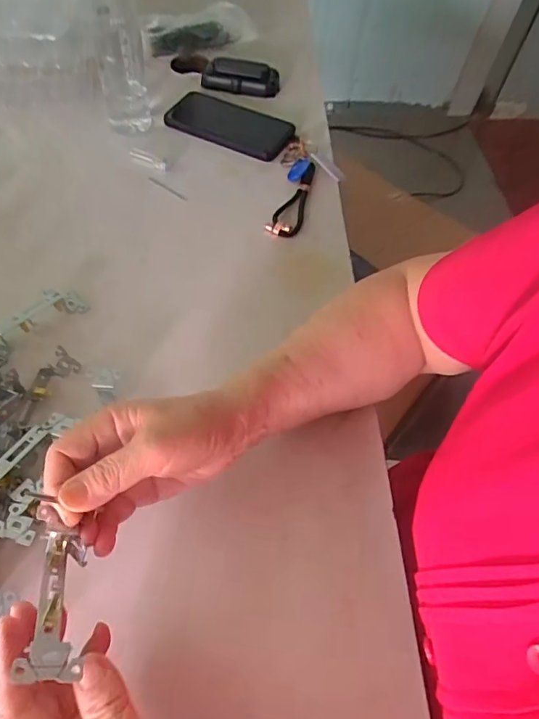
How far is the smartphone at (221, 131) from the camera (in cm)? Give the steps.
Opposite edges: (172, 106), (288, 145)
Real size parallel to the image plane ≈ 16.2 cm
Size in pixels = √((288 − 172)² + (145 − 106)²) = 122 px
Focal length ≈ 480 px
Depth = focal length × real size ÷ size in pixels = 480 × 16.2 ÷ 122 = 63.7 cm
